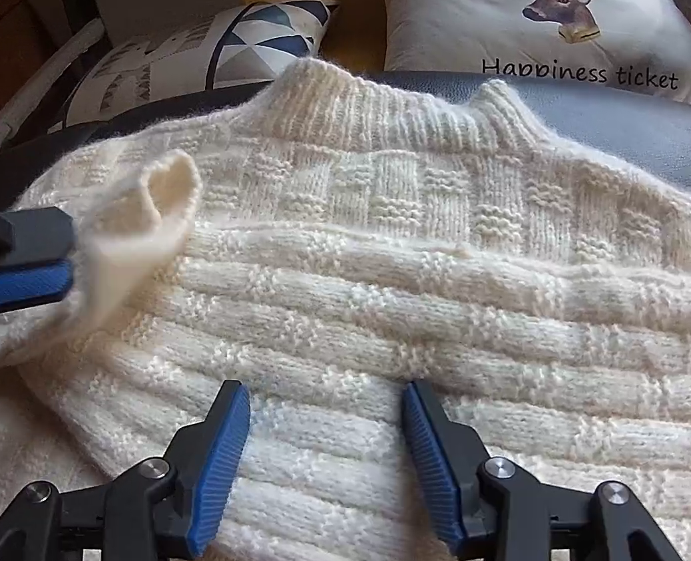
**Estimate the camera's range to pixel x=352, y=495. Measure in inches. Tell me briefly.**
The distance from the camera to pixel x=352, y=495 is 4.3in.

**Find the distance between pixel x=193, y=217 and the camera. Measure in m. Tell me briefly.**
Pixel x=193, y=217 is at a depth of 0.167m.

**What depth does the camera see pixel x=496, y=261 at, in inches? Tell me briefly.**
The estimated depth of pixel x=496, y=261 from the camera is 5.3in.

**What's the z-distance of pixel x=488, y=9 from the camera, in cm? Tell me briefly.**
The distance between the lens and pixel x=488, y=9 is 42.7cm.

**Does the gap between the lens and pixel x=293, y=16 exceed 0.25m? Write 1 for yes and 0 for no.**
1

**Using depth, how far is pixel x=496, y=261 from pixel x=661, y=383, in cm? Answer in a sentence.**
The actual distance between pixel x=496, y=261 and pixel x=661, y=383 is close to 7.3cm.

